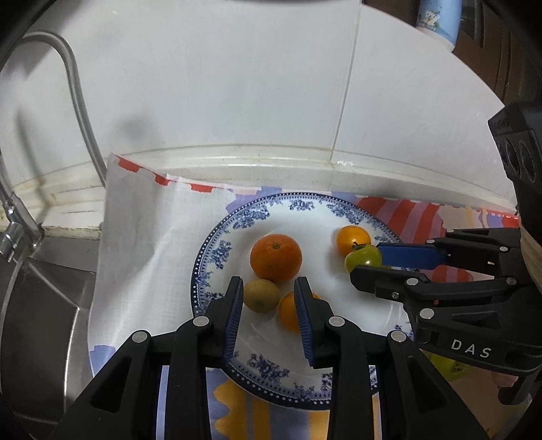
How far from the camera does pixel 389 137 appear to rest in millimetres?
208

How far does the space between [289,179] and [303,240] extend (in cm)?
7.8

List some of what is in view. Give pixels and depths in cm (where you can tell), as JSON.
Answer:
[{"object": "green tomato", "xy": [363, 258], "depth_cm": 13.9}, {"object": "blue-patterned white plate", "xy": [216, 257], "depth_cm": 17.9}, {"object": "white bottle", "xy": [437, 17]}, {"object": "white tiled wall", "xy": [236, 84], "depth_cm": 16.6}, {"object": "brownish-yellow fruit", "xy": [261, 295], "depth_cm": 14.1}, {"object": "steel sink", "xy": [37, 304]}]

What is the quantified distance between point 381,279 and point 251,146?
0.19m

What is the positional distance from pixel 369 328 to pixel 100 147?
36.7 centimetres

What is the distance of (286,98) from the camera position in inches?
7.08

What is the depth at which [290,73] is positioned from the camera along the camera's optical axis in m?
0.16

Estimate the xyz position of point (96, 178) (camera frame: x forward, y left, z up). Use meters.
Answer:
(0.216, 0.247, 0.074)

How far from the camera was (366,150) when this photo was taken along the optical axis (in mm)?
225

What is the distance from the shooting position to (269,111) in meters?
0.19

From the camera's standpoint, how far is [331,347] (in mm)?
66

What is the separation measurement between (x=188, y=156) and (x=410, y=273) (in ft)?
0.79

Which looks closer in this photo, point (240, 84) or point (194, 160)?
point (240, 84)

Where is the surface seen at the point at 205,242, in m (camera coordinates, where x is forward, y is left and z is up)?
(0.186, 0.058, -0.011)

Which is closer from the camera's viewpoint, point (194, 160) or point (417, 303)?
point (417, 303)

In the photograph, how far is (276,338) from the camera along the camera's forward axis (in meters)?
0.14

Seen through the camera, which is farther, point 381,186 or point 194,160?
point 381,186

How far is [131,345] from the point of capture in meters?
0.06
